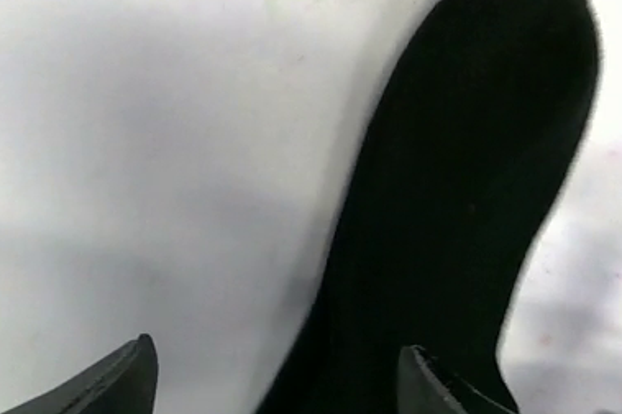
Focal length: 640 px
Measured sideways from the fingers, the position of the plain charcoal-black fabric sock @ (476, 128) is 6.2 centimeters to the right.
Along where the gripper points, the separation between its tips and the plain charcoal-black fabric sock @ (476, 128) is 9.0 centimeters.
